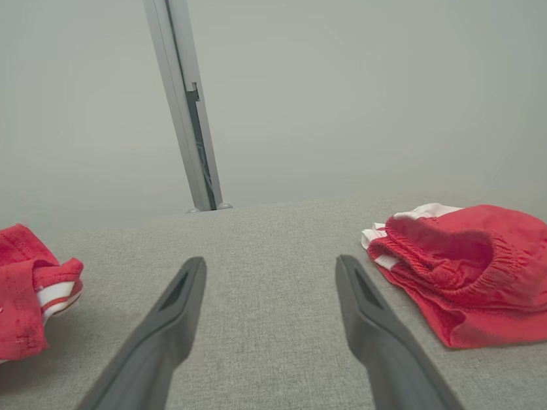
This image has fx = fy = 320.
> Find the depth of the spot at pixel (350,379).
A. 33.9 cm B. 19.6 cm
B
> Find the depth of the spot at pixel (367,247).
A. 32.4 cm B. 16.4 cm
A
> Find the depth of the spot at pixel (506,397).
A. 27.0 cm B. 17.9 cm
B
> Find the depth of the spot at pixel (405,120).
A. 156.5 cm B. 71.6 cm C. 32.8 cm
B
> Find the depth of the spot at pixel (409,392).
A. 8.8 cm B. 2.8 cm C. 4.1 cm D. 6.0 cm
D
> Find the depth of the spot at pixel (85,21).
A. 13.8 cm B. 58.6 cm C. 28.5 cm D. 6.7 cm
B
